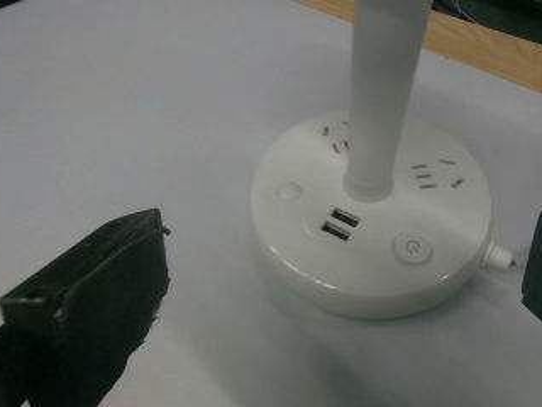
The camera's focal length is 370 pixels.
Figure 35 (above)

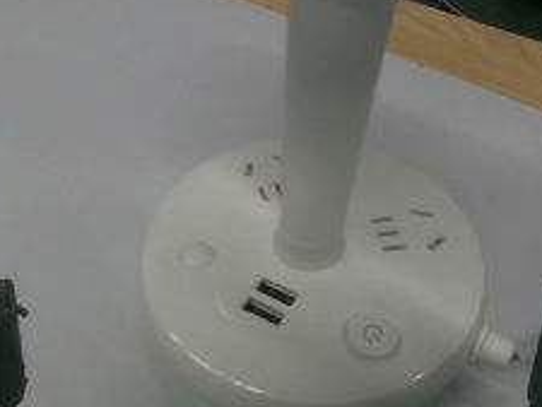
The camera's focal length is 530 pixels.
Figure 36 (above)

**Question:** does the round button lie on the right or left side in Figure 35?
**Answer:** right

